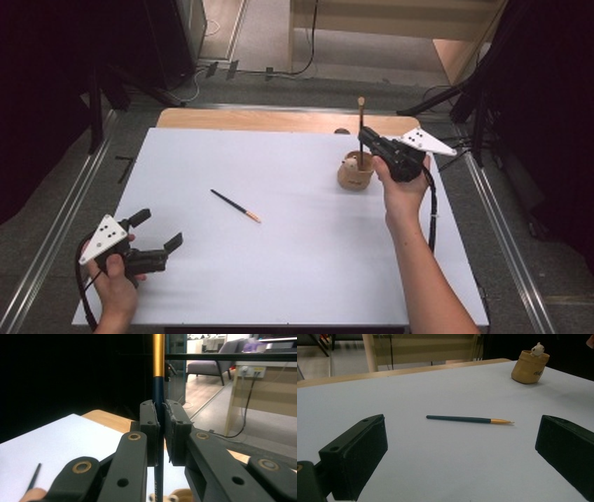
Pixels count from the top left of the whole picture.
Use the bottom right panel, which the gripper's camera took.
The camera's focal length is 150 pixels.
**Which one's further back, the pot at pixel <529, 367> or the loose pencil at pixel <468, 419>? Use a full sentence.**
Of the pot at pixel <529, 367> and the loose pencil at pixel <468, 419>, the one sitting further away is the pot.

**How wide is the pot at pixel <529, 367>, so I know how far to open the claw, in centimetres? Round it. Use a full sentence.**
The pot at pixel <529, 367> is approximately 8 cm in width.

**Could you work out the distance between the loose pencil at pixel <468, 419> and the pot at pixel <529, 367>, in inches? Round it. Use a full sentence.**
The estimated distance from the pot at pixel <529, 367> to the loose pencil at pixel <468, 419> is 11 in.

